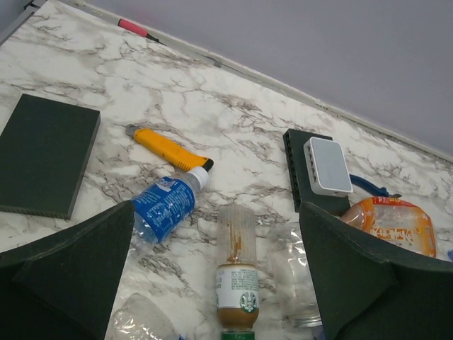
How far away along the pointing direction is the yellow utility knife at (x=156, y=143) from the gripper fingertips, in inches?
8.7 inches
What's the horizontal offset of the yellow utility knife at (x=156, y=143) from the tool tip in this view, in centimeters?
left by 10.2 centimeters
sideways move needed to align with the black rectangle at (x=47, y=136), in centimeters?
left by 22.9 centimeters
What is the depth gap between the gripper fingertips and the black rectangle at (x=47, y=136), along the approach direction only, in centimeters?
18.6 centimeters
